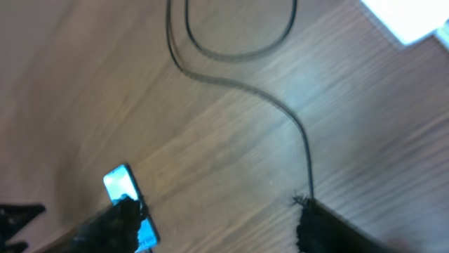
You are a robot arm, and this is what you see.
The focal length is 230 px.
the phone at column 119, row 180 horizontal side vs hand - Left
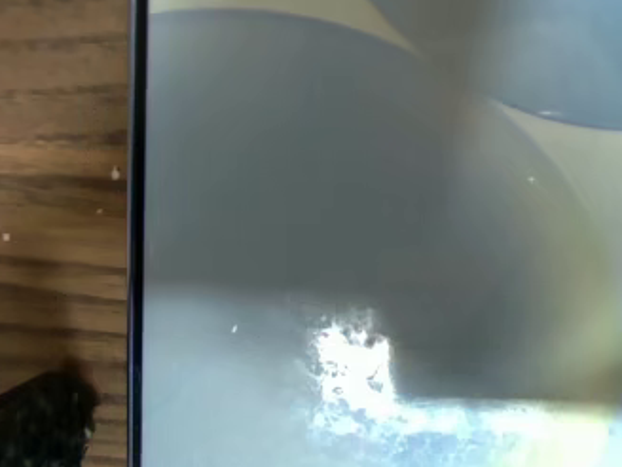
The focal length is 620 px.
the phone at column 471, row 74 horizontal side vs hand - Right
